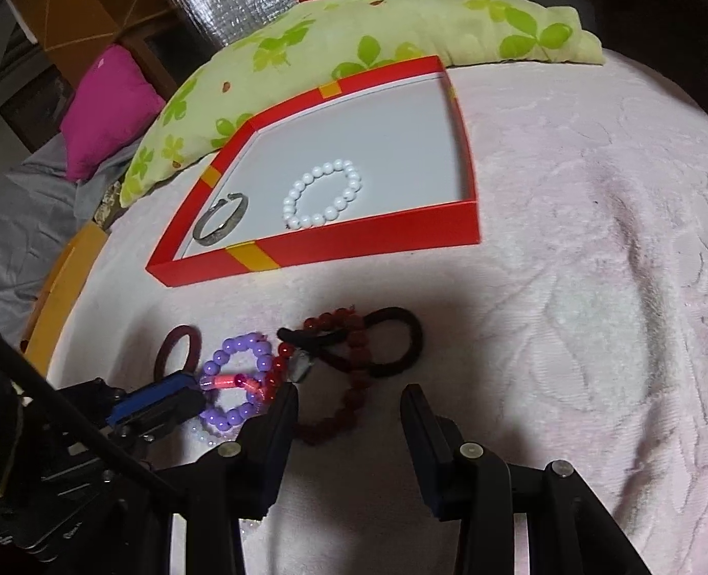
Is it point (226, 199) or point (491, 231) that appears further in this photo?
point (226, 199)

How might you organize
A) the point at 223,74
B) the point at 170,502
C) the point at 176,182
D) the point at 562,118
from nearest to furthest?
the point at 170,502
the point at 562,118
the point at 223,74
the point at 176,182

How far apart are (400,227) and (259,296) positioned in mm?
101

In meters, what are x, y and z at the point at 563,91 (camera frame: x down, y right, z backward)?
(-0.208, 0.217, -0.223)

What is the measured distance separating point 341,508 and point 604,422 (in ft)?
0.382

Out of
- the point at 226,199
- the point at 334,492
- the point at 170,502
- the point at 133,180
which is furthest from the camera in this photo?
the point at 133,180

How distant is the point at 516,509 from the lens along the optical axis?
62 millimetres

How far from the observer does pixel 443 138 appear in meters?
0.218

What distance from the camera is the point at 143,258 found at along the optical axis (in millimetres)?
330

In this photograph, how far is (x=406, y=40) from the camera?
29.8 cm

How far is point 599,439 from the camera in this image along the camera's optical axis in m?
0.085

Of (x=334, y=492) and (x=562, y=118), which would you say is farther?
(x=562, y=118)

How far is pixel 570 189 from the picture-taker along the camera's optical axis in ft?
0.518

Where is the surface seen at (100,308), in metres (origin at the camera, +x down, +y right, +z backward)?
(0.022, -0.343, -0.325)

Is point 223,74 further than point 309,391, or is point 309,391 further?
point 223,74

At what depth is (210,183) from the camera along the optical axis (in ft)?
1.041

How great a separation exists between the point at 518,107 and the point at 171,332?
0.354 metres

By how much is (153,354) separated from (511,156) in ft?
1.035

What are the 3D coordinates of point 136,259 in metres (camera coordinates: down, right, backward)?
(-0.042, -0.288, -0.344)

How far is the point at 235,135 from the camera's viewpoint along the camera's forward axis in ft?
1.167

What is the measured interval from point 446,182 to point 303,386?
0.492 feet

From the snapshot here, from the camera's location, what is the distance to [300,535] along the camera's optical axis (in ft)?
0.355
